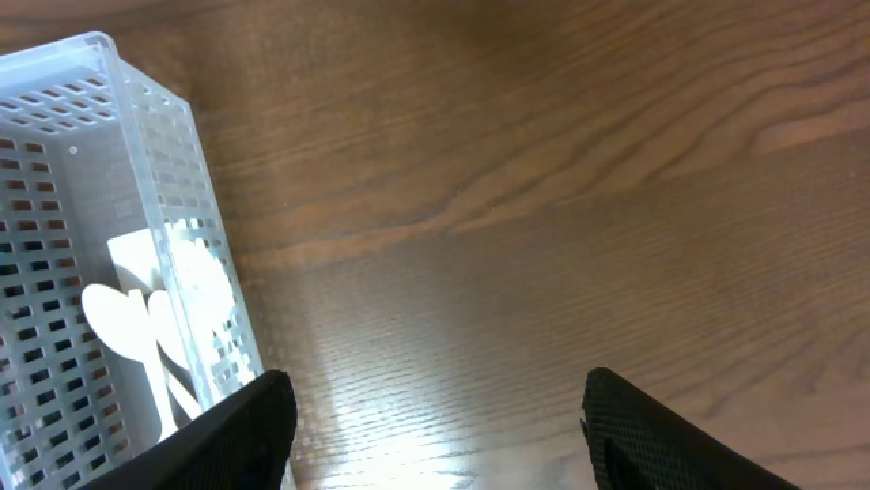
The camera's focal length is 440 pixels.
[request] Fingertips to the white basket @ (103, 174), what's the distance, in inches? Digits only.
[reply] 13.2
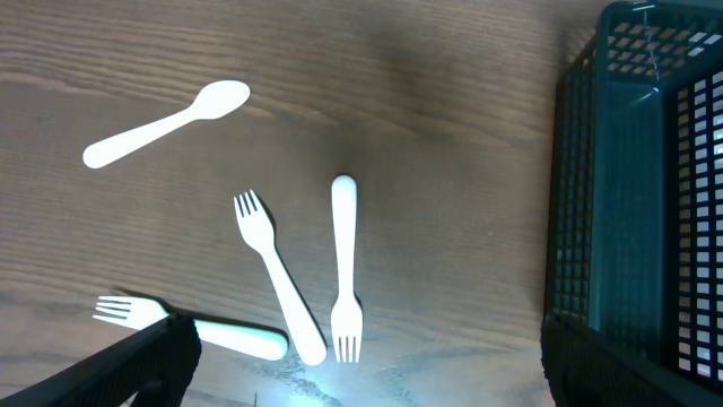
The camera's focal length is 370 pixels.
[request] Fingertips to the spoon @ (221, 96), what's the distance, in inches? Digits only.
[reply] 12.1
